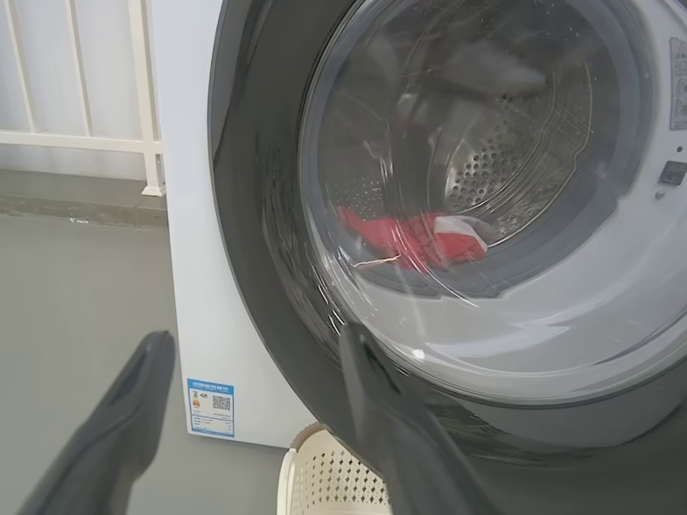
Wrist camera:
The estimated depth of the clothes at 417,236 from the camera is 0.506 m.
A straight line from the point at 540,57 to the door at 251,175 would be 0.275 m long.
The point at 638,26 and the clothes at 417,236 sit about 0.256 m from each other.
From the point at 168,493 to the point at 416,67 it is 0.549 m.
